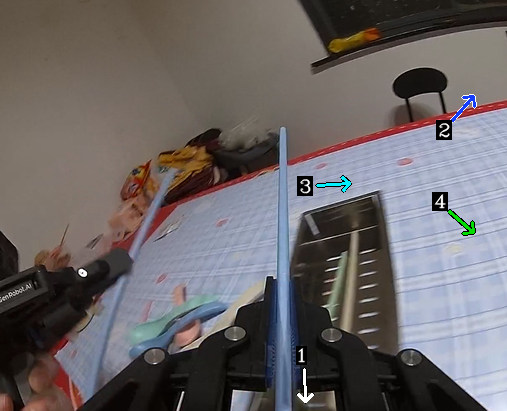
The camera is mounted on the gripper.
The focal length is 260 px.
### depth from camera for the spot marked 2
83.1 centimetres

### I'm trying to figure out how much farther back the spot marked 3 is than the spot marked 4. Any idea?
20.7 centimetres

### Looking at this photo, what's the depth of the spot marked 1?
14.9 centimetres

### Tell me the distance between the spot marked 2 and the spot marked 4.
119.5 centimetres

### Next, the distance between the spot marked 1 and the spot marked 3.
32.3 centimetres

